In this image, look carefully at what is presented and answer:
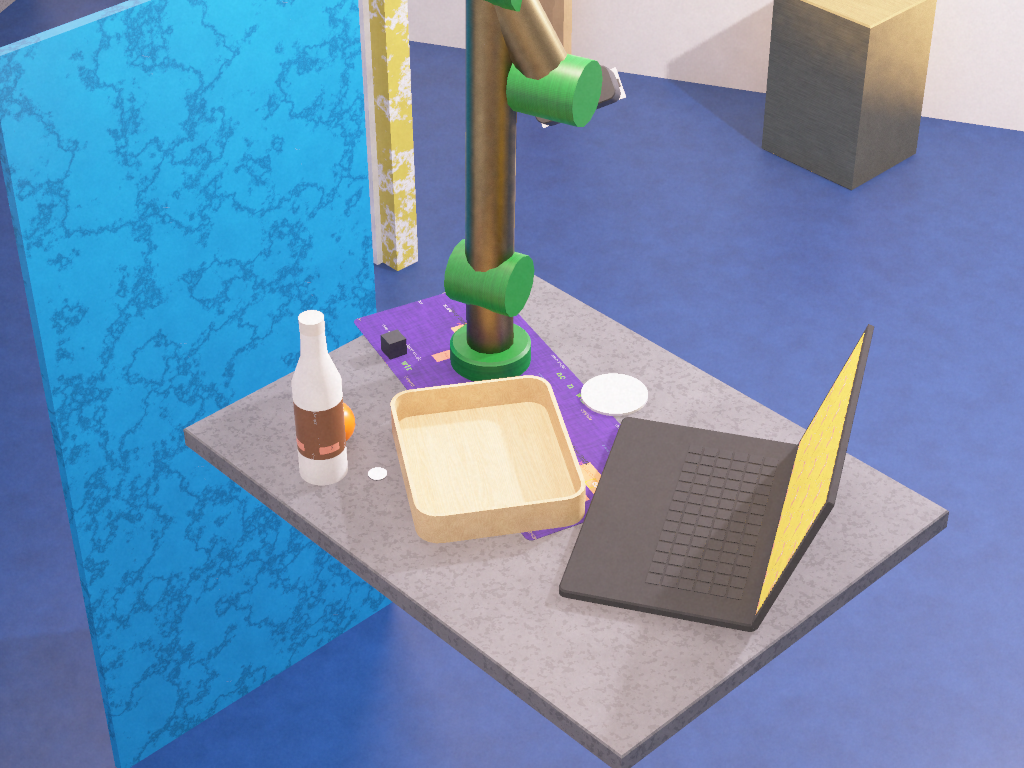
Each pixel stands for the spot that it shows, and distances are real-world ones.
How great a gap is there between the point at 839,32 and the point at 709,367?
0.936 metres

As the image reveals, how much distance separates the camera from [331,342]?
3.083 metres

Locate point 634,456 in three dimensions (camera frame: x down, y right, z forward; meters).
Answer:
(0.090, 0.152, 2.393)

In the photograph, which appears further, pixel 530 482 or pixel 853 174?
pixel 853 174

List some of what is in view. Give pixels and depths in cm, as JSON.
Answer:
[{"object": "laptop", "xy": [711, 513], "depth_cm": 230.4}, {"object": "tray", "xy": [486, 459], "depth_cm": 240.4}]

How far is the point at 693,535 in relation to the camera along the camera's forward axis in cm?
227.3

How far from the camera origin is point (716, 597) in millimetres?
2188

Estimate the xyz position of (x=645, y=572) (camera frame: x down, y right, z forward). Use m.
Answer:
(0.218, 0.154, 2.222)

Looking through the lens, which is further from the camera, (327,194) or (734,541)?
(327,194)

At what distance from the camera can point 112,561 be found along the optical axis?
116.14 inches

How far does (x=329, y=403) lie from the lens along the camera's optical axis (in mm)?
2302

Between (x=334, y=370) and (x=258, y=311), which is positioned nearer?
(x=334, y=370)

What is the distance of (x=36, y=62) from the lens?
2.454m

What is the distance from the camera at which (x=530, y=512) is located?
2281 mm

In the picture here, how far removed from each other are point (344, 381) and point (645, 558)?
1.722 feet

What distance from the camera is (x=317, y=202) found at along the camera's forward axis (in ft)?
9.585

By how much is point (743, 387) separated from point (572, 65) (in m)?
1.832

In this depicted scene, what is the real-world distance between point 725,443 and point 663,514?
16.1 cm
